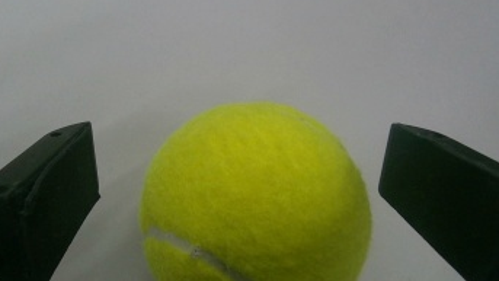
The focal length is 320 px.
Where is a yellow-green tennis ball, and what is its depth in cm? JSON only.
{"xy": [255, 208], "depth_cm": 6.7}
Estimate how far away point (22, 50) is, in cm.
14.5
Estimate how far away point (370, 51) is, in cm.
18.6
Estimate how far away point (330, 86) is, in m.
0.17
